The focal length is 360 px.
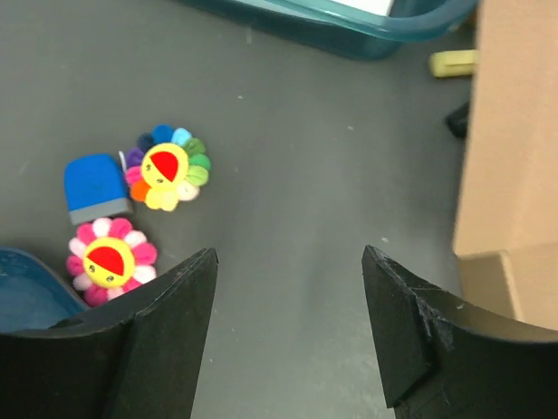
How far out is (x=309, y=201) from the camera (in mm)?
311

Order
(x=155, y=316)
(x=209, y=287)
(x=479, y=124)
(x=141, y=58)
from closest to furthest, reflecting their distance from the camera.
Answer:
(x=155, y=316) < (x=209, y=287) < (x=479, y=124) < (x=141, y=58)

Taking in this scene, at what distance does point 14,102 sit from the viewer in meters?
0.31

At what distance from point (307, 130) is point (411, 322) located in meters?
0.26

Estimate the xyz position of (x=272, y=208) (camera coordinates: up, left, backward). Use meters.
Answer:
(0.001, 0.006, -0.307)

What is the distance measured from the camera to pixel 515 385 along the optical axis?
0.172 ft

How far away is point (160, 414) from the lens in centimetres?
8.8

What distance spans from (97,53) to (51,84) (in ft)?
0.16

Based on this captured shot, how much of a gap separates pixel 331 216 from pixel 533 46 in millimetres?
180

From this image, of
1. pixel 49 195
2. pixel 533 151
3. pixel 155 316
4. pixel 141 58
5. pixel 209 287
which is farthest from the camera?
pixel 141 58

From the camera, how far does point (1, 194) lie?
29.3cm

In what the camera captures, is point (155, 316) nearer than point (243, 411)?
Yes

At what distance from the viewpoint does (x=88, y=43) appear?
0.32m

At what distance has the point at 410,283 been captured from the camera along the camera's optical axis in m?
0.10

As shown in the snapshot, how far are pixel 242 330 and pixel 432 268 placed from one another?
0.17m

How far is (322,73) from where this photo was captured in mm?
333

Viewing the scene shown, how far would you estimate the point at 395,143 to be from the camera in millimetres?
327

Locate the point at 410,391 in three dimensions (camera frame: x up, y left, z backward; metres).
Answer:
(-0.047, -0.034, -0.090)

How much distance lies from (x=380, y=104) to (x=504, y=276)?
181mm

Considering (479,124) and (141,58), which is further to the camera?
(141,58)

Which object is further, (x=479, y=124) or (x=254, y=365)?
(x=254, y=365)

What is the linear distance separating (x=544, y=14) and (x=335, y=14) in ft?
0.42

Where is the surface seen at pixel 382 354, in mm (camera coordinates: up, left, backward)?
(-48, -35, -117)
